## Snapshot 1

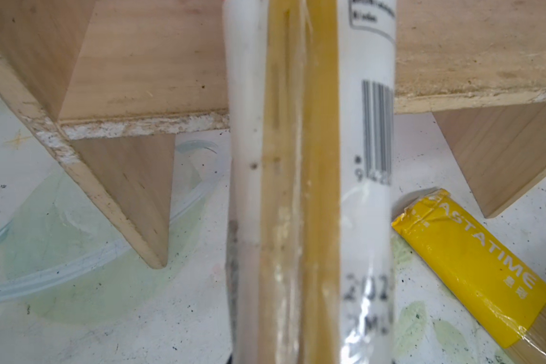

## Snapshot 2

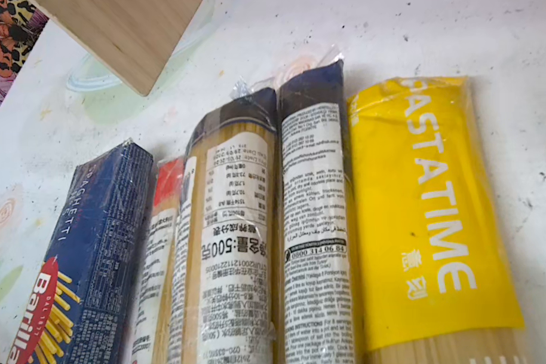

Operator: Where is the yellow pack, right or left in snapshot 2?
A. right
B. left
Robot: A.
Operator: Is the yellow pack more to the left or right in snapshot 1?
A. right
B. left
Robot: A.
